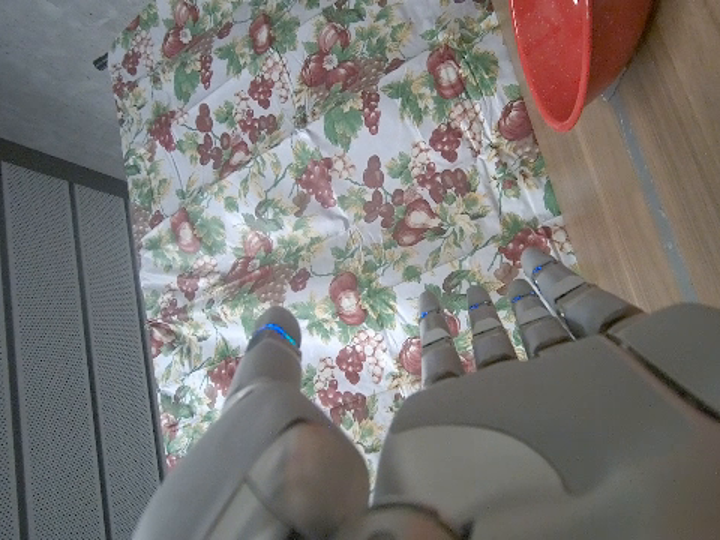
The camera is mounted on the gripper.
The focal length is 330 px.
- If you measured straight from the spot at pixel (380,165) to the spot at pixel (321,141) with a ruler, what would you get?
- About 123 mm.
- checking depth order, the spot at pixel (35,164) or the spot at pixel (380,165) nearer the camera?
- The spot at pixel (380,165).
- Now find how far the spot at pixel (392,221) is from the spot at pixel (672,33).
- About 460 mm.
